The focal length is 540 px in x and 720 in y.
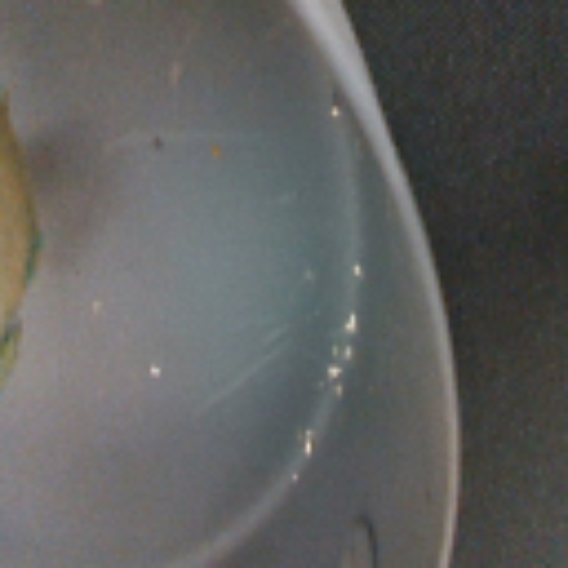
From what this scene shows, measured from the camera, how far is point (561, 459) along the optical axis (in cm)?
11.4

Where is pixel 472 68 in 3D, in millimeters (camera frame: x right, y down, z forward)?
(30, -26, 85)

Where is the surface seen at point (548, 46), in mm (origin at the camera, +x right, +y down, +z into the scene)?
(41, -28, 84)

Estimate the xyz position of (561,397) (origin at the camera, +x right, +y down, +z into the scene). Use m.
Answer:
(0.055, 0.016, 0.108)

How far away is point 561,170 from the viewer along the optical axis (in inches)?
3.57

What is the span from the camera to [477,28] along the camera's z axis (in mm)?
83

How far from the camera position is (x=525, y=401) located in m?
0.11

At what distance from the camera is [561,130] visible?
0.290 ft

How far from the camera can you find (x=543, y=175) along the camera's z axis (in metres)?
0.09

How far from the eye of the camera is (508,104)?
8.7 centimetres

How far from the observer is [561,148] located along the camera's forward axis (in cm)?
8.9

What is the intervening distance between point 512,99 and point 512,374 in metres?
0.04

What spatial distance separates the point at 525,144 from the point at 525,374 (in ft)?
0.12

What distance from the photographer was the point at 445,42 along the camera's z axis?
8.4 centimetres
